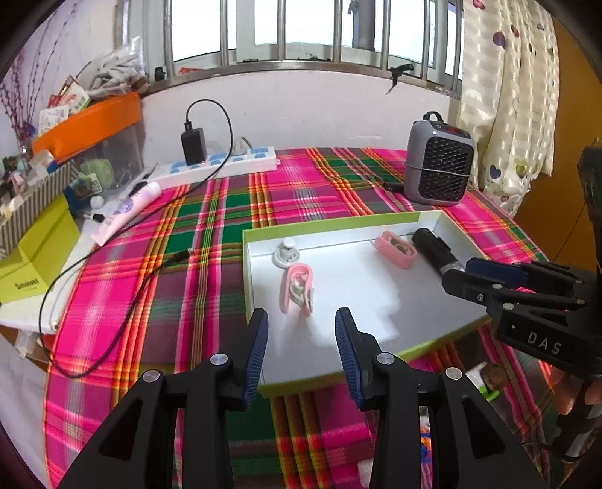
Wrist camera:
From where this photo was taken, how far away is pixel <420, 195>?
30.4 centimeters.
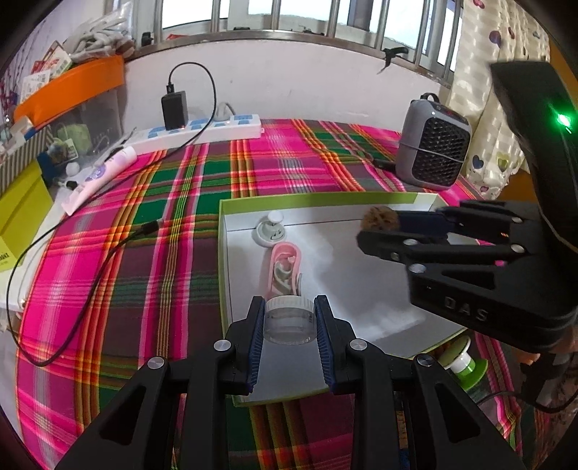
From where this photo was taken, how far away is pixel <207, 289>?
15.5 centimeters.
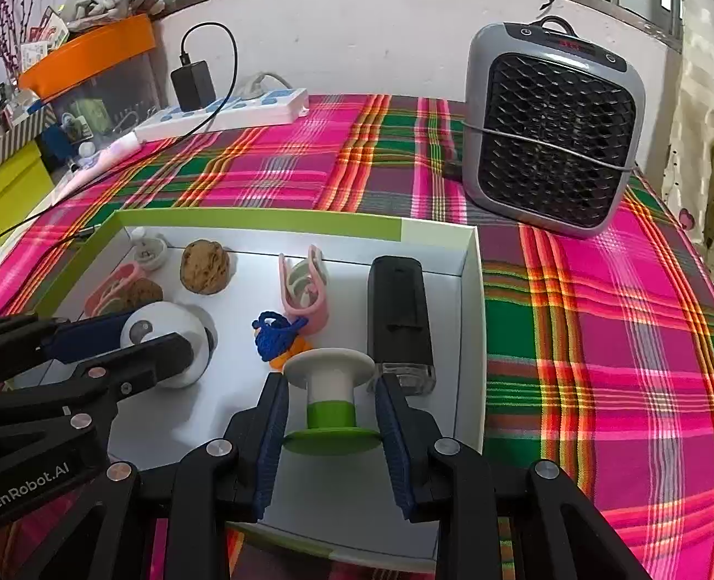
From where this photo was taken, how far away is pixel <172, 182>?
28.2 centimeters.
